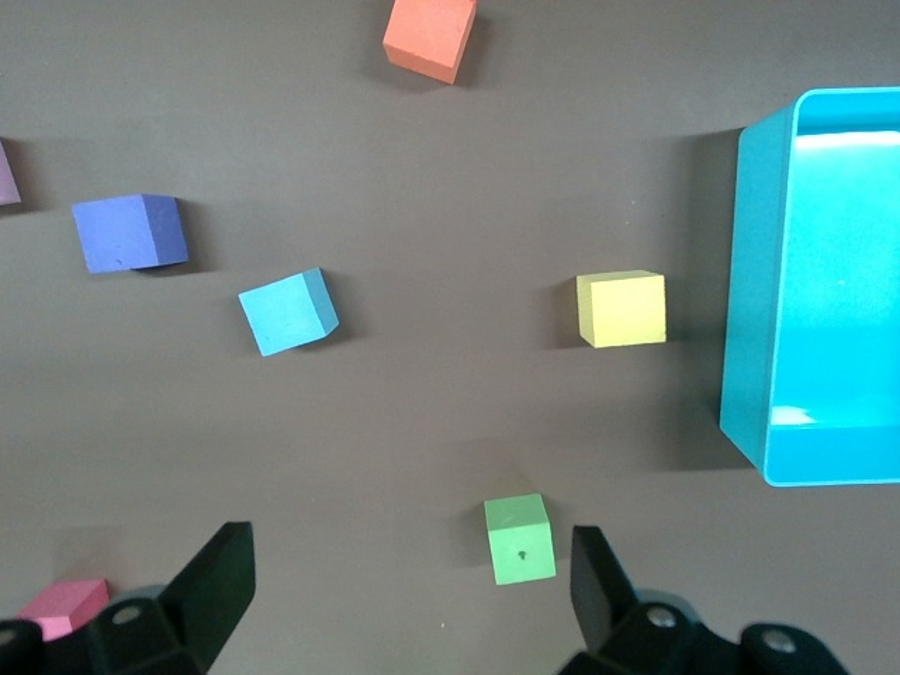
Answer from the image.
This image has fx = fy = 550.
(1) What side-to-side motion aligns the claw with the small sky-blue matte cube at x=288, y=312? Use a full sentence.
Solution: The side-to-side move that centers the gripper on the small sky-blue matte cube at x=288, y=312 is 12.9 centimeters to the left.
(2) Find the depth of the small sky-blue matte cube at x=288, y=312. Use a full sentence.
Solution: The depth of the small sky-blue matte cube at x=288, y=312 is 47.4 centimeters.
(3) Estimate the vertical offset, in the gripper's own frame, from the end-effector axis to the small sky-blue matte cube at x=288, y=312. Use a full sentence.
Solution: In the gripper's frame, the small sky-blue matte cube at x=288, y=312 sits relative to its pointing line, up or down, at 4.7 centimeters up.
